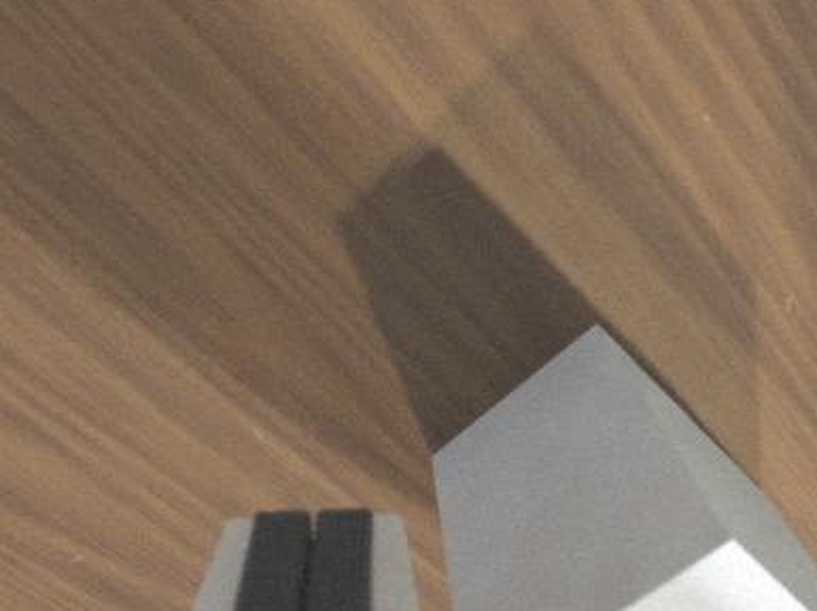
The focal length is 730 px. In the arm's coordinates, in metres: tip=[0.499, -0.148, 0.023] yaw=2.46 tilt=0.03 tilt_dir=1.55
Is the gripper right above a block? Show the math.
Block: pixel (639, 573)
Where the gripper would land: (339, 294)
Gap right in the picture ≈ 0.052 m
Gap up in the picture ≈ -0.022 m
Picture right, in the arm's axes = (cos(yaw), sin(yaw)) = (cos(2.46), sin(2.46)) = (-0.777, 0.630)
Picture up, in the arm's axes = (-sin(yaw), cos(yaw)) = (-0.630, -0.777)
Move = gap right * picture right + gap up * picture up = 0.052 * (-0.777, 0.630) + (-0.022) * (-0.630, -0.777) = (-0.027, 0.050) m
New position = tip + move = (0.499, -0.148) + (-0.027, 0.050) = (0.472, -0.098) m
Length of the move = sqrt((-0.027)^2 + 0.050^2) = 0.057 m
Lined up (within 0.02 m)? 0.057 >= 0.02, so no
